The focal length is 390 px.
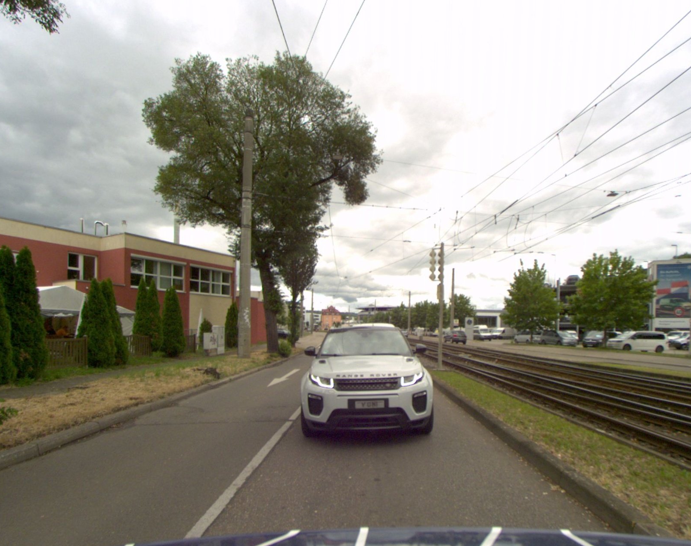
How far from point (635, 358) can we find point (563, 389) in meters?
19.4

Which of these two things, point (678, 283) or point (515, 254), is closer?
point (515, 254)

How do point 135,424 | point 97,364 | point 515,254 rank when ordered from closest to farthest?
point 135,424, point 97,364, point 515,254

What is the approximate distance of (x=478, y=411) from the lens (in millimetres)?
6708

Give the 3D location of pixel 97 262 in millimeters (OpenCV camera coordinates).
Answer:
(-15139, -457, 25374)

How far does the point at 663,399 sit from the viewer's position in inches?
343

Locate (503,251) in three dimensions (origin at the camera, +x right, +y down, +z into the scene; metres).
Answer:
(8.27, -1.02, 20.27)

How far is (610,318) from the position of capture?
29.7 m

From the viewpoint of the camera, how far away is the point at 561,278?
56023mm

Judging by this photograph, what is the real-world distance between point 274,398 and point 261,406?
1098 mm

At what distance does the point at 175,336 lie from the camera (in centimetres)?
1847

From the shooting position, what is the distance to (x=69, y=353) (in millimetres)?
12367

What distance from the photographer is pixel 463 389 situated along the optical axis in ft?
30.9

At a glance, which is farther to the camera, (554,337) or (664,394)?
(554,337)

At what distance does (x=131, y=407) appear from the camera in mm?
7695

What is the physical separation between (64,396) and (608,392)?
1413cm

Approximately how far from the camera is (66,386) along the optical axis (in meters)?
10.8

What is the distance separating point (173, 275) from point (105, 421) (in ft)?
70.8

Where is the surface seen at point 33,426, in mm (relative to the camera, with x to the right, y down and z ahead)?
(-4750, 2377, 5966)

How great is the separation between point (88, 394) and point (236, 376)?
485cm

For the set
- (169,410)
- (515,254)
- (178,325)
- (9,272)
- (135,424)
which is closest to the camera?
(135,424)

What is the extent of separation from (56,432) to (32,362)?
5.98 metres
